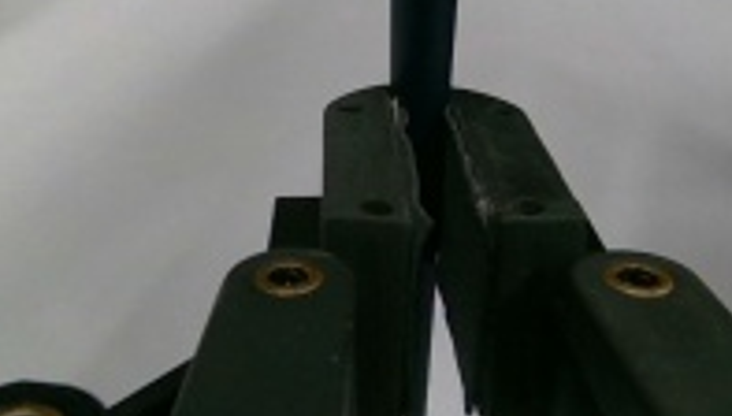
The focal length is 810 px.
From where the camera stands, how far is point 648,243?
0.261 m

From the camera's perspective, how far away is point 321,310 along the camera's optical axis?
72 mm

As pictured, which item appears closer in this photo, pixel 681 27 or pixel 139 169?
pixel 139 169

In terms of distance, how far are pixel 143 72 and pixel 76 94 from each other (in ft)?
0.075

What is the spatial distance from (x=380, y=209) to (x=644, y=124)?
0.246m

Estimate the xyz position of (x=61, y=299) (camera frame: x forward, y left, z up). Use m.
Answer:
(0.189, 0.071, -0.021)

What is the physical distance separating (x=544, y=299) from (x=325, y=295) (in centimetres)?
2.4

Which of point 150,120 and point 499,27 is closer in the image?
point 150,120

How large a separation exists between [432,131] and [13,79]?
0.546 feet

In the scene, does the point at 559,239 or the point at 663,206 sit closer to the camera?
the point at 559,239

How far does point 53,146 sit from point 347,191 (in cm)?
15.5

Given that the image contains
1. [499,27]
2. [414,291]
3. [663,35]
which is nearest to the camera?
[414,291]

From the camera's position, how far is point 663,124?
31.0 cm

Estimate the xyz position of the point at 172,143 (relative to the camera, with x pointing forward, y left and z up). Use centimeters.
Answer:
(23.2, 5.5, 1.9)

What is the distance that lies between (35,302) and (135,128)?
64 millimetres

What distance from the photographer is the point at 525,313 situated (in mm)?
84

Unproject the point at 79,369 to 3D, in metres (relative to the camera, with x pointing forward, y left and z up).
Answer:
(0.179, 0.063, -0.035)

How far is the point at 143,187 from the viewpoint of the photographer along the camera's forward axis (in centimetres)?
21.8

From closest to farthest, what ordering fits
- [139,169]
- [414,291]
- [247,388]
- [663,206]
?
1. [247,388]
2. [414,291]
3. [139,169]
4. [663,206]

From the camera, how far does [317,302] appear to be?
2.85 inches

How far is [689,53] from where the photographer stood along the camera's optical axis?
0.354 m

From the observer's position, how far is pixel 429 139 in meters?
0.109

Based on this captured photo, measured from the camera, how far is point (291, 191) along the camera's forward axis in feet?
0.762
